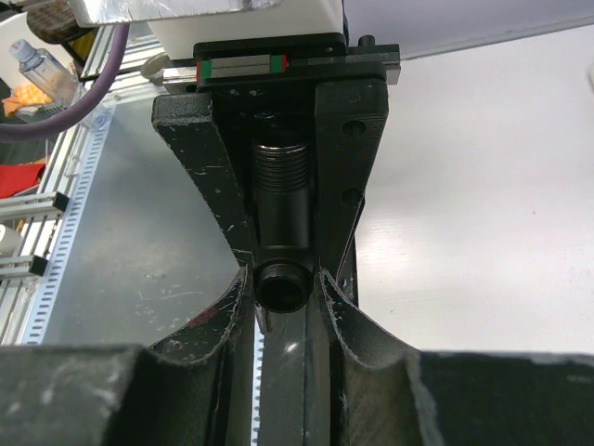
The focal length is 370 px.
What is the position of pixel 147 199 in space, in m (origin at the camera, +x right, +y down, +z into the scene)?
(-0.250, -0.045, 0.606)

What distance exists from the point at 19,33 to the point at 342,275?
2.372m

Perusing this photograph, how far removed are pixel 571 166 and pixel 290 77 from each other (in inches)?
19.16

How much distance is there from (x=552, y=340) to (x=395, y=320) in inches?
6.36

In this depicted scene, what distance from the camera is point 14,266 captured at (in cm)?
58.9

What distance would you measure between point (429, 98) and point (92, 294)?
0.597 metres

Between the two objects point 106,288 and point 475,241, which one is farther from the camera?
point 106,288

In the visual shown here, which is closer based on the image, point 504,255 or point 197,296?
point 504,255

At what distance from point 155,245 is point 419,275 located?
1.270 feet

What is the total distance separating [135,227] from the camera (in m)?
0.587

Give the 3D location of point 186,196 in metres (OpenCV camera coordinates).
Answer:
(-0.179, -0.048, 0.587)

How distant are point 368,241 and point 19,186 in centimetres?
139.6

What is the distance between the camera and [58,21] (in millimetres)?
1163

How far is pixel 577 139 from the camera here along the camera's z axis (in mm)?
463

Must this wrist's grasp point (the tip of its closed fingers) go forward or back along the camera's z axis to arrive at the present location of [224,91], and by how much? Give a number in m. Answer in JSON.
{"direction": "back", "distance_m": 0.034}

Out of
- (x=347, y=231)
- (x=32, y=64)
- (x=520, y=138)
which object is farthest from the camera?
(x=32, y=64)

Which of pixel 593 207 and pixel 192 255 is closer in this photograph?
pixel 593 207

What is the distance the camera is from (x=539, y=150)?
47.1cm

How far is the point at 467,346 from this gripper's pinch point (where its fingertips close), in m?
0.334

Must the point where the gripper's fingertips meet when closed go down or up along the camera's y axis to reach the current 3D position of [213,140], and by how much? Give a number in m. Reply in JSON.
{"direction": "up", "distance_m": 0.048}

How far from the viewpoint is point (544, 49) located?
535 millimetres

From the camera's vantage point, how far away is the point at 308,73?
111mm

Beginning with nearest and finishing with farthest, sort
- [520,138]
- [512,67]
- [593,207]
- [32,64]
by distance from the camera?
[593,207] < [520,138] < [512,67] < [32,64]

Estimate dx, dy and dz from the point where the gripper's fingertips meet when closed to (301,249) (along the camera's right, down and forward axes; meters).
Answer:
(0.005, -0.011, 0.001)

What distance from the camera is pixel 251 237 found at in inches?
6.15

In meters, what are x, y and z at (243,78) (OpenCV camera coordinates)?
(-0.016, -0.046, 0.112)

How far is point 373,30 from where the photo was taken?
63.0cm
